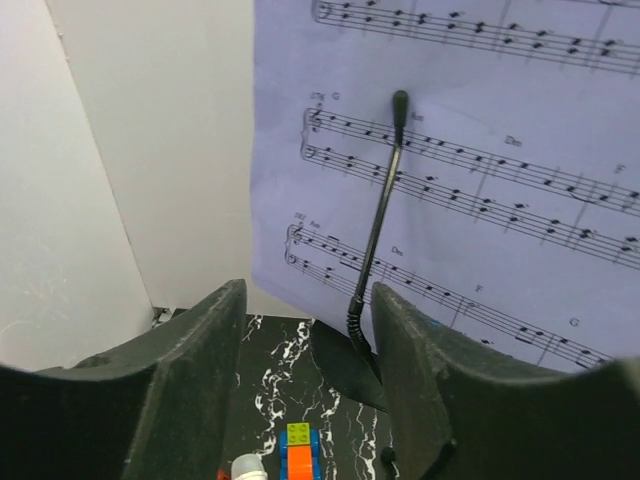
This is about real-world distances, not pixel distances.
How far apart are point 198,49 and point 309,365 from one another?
535 mm

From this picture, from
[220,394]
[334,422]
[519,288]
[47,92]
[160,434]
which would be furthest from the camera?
[334,422]

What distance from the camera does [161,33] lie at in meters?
0.51

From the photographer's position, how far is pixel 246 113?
571mm

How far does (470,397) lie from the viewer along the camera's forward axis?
0.197 feet

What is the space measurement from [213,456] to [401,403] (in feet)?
0.17

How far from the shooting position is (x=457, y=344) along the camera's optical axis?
8.7cm

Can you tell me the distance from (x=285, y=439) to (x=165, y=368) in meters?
0.58

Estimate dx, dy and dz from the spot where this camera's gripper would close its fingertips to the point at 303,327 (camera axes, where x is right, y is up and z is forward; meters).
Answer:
(-0.016, -0.149, 0.628)

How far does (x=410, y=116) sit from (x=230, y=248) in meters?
0.62

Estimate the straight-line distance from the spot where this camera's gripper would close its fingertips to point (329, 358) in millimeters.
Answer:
50

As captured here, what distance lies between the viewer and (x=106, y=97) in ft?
1.87

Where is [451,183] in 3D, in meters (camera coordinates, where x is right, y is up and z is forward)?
(0.045, 0.019, 0.126)

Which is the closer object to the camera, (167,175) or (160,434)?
(160,434)

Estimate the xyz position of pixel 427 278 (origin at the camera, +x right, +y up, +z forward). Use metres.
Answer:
(0.044, -0.013, 0.149)

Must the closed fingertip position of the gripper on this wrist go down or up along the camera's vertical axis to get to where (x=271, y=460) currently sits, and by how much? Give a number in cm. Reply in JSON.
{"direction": "down", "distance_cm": 30.0}

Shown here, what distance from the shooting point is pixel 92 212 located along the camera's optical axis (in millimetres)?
612

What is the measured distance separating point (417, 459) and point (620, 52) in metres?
0.12

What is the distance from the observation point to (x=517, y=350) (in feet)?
0.46

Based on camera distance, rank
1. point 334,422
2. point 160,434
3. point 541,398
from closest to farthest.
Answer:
point 541,398
point 160,434
point 334,422

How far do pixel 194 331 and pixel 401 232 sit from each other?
0.08m

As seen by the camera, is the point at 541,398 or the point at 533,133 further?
the point at 533,133

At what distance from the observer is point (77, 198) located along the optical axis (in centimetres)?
57.5

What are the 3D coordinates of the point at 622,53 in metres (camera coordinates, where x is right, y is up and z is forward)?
(0.082, 0.050, 0.103)

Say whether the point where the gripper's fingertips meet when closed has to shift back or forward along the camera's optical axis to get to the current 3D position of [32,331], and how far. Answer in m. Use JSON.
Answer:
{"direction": "forward", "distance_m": 0.353}

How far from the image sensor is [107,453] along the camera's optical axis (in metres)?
0.06

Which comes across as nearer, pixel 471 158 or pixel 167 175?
pixel 471 158
